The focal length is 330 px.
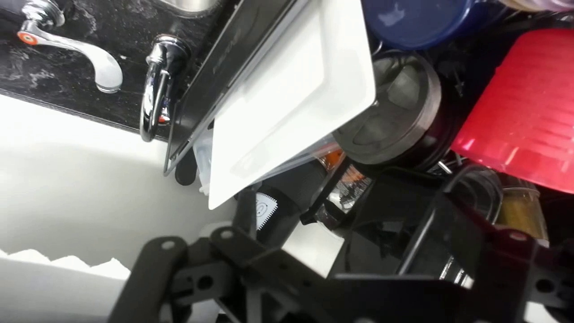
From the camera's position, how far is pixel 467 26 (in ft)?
0.63

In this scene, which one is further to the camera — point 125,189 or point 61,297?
point 125,189

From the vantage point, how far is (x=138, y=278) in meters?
0.09

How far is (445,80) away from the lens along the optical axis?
0.25m

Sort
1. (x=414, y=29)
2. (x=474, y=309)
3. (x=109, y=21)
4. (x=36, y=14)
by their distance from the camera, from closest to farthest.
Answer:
(x=474, y=309), (x=414, y=29), (x=36, y=14), (x=109, y=21)

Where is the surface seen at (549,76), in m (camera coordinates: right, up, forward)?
(0.153, 0.051, 0.193)

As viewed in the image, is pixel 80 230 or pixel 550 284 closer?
pixel 550 284

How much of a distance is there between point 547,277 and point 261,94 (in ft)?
0.67

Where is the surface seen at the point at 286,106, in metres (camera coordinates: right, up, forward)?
(0.000, 0.039, 0.222)

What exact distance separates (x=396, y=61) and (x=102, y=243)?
39.6cm

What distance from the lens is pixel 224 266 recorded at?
0.358 ft

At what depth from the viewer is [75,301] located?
0.25m

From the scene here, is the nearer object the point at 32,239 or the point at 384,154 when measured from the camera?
the point at 384,154

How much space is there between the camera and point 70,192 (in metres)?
0.41

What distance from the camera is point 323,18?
194 mm

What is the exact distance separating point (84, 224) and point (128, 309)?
395 mm

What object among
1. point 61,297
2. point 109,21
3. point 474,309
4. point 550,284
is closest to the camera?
point 474,309

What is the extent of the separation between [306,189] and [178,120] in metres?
0.20

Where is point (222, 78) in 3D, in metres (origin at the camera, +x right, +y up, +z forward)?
(-0.059, 0.077, 0.297)

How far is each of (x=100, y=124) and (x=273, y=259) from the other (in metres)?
0.45

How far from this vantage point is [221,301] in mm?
114

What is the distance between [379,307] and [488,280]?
3.3 centimetres

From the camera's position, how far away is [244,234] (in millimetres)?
116
